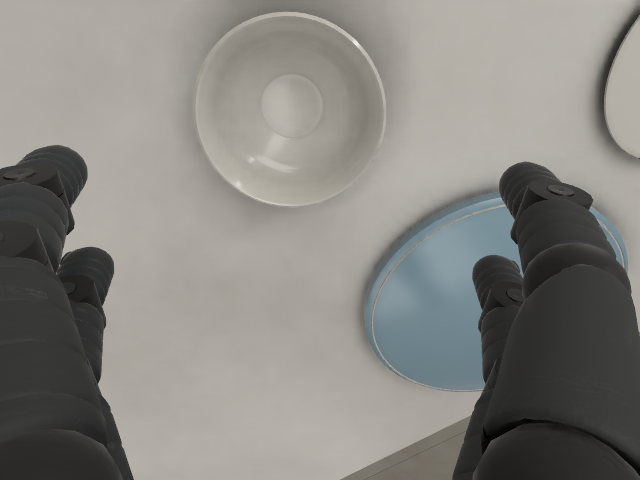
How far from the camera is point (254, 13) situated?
25.1 centimetres

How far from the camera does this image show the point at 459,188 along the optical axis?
32.4 cm

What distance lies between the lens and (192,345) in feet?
1.346

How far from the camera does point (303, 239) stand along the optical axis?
345 mm

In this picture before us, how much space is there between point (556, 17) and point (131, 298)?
410 mm

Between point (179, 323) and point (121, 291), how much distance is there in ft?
0.207

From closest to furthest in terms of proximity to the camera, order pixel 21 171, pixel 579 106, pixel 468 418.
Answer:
pixel 21 171 → pixel 579 106 → pixel 468 418

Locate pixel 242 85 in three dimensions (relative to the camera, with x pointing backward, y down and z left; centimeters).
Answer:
(-26.1, -10.4, 5.2)

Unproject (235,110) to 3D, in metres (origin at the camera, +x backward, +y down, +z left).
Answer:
(-0.269, -0.089, 0.058)

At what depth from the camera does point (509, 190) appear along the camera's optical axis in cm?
12.2

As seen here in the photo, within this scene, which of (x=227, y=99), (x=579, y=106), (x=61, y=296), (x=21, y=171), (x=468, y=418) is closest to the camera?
(x=61, y=296)

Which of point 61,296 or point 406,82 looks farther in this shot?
point 406,82

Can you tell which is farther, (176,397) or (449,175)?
(176,397)

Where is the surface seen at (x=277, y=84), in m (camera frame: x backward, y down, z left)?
(-0.268, -0.107, 0.029)

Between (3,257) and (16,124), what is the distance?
284 millimetres

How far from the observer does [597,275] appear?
0.231 feet

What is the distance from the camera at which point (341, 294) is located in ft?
1.250

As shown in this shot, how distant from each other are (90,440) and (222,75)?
24.2 cm

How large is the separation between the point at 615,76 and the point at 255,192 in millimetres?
265

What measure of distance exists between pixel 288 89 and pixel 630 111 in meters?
0.251

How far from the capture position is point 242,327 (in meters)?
0.399

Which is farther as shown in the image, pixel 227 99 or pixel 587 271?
pixel 227 99

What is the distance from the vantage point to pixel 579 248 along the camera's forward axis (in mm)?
80
